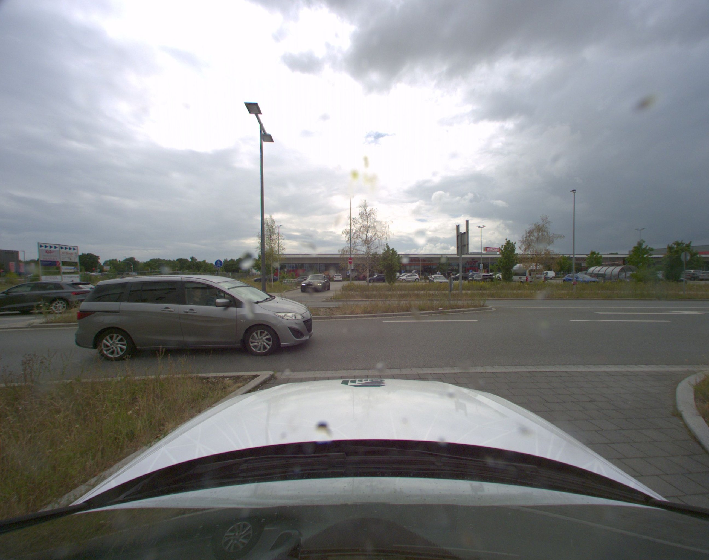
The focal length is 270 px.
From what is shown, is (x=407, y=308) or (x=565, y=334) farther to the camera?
(x=407, y=308)

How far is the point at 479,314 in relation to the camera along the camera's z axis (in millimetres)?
9680

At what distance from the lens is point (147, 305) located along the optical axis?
5.12m

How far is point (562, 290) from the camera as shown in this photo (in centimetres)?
1763

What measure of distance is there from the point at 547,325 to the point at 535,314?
6.92 ft

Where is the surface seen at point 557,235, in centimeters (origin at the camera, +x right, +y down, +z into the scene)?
(1676, -363, 2246)

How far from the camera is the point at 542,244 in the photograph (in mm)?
22449

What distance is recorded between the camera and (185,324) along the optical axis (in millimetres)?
5154

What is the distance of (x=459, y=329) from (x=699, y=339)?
5.24 metres

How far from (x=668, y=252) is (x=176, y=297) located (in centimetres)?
4226

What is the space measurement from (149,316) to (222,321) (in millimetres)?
1355

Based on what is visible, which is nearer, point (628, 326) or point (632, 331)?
point (632, 331)

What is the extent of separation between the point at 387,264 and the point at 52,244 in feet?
80.0

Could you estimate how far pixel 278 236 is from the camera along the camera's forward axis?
79.7 ft

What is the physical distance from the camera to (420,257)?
67237 millimetres

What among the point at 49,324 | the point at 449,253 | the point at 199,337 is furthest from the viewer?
the point at 449,253

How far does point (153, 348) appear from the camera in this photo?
5.20 m

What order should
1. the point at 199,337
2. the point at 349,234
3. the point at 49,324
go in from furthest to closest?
1. the point at 349,234
2. the point at 49,324
3. the point at 199,337

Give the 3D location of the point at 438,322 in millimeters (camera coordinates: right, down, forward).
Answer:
(2441, 1334, 8153)

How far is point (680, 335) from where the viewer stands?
651 centimetres

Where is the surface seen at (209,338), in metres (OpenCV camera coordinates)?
(-2.96, 1.17, 5.24)

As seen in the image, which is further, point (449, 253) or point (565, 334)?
point (449, 253)

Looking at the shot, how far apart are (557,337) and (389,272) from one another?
74.9 ft
